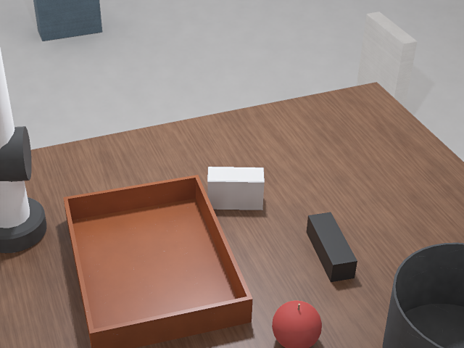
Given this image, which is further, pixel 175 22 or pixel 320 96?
pixel 175 22

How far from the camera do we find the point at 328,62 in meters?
3.484

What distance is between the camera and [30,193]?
1227 millimetres

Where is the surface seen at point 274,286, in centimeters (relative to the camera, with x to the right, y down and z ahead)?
(6.2, 16.3, 106.9)

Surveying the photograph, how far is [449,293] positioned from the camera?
1.029 metres

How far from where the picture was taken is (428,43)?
12.028 feet

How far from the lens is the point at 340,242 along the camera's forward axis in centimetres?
109.4

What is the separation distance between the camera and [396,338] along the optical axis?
90.6 cm

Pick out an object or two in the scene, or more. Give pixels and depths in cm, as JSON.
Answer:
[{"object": "block", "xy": [331, 247], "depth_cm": 108.5}]

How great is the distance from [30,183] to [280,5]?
2954mm

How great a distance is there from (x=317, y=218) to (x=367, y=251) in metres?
0.090

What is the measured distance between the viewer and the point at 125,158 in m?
1.313

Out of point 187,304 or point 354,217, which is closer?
point 187,304

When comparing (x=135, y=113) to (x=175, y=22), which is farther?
(x=175, y=22)

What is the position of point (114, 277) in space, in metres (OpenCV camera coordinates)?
(-0.172, 0.150, 1.072)

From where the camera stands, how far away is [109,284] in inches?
41.75

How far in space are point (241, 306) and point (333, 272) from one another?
0.524 ft

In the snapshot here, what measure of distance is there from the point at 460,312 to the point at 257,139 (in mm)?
506
